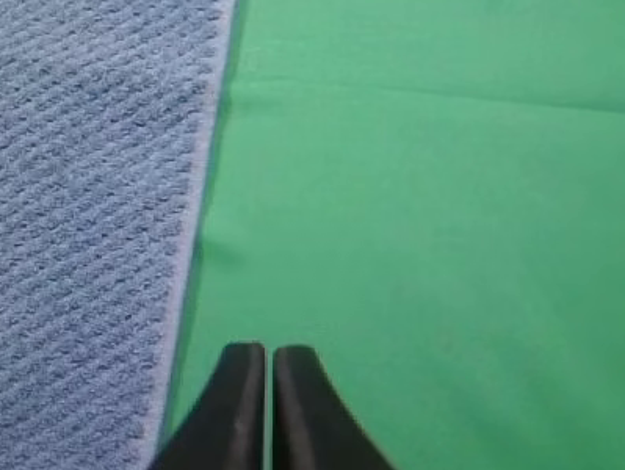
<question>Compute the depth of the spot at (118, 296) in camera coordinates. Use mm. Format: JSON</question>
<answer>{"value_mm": 324}</answer>
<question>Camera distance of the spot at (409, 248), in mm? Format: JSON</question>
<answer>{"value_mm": 321}</answer>
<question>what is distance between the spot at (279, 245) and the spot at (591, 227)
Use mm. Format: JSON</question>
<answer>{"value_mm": 124}</answer>
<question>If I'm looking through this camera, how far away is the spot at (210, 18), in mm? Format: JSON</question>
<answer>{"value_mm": 343}</answer>
